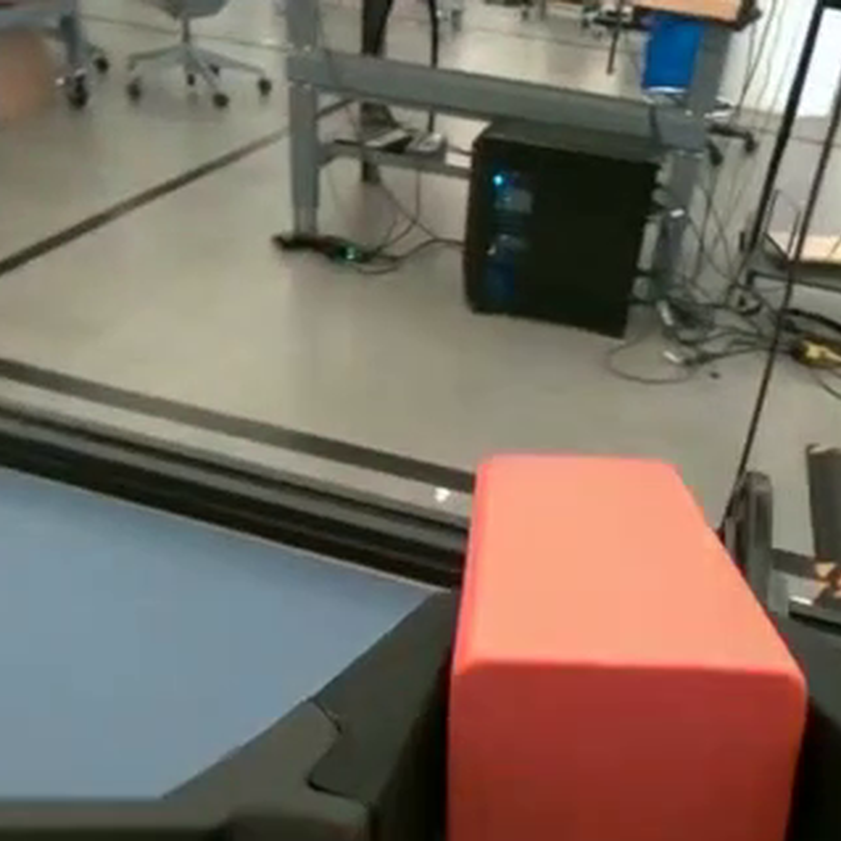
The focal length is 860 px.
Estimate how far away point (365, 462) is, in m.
1.718
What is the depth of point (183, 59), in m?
3.398
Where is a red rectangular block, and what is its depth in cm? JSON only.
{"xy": [612, 692], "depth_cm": 7.1}
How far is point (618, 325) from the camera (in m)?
2.394
